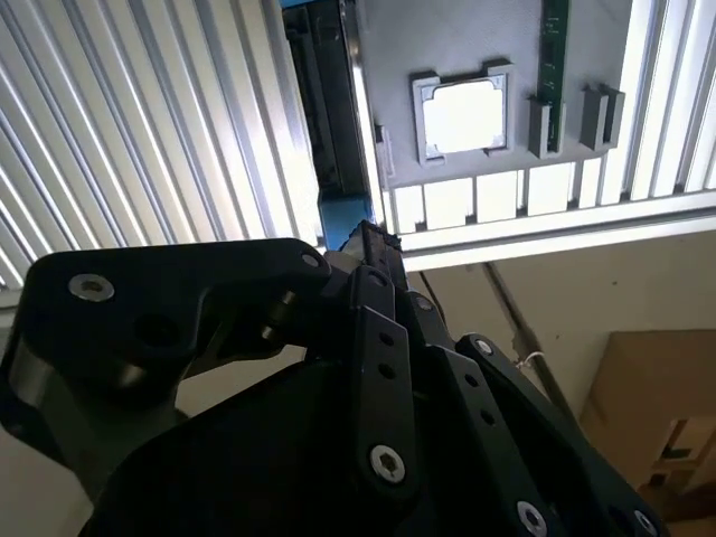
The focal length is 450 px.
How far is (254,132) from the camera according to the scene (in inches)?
12.68

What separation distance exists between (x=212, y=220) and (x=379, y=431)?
0.33m

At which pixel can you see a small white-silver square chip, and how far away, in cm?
[464,115], 29.5 cm

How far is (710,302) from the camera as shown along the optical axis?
1.34 meters

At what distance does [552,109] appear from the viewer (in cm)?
28.5

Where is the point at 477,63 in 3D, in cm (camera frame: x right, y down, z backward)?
(7.8, -13.0, -28.3)

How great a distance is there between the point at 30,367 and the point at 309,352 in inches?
2.35

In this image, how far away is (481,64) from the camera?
0.929 feet

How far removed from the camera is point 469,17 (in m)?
0.27

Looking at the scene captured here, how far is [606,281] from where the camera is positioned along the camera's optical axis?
4.348ft

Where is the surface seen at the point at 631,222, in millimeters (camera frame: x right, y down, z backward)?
(226, -36, -360)

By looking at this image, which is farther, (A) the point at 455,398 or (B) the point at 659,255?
(B) the point at 659,255

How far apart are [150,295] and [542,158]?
0.29 meters

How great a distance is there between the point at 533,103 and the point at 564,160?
5.3 cm

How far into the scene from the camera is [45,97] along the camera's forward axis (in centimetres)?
30.9

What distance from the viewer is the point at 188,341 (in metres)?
0.07

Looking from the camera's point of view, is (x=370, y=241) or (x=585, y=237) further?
(x=585, y=237)
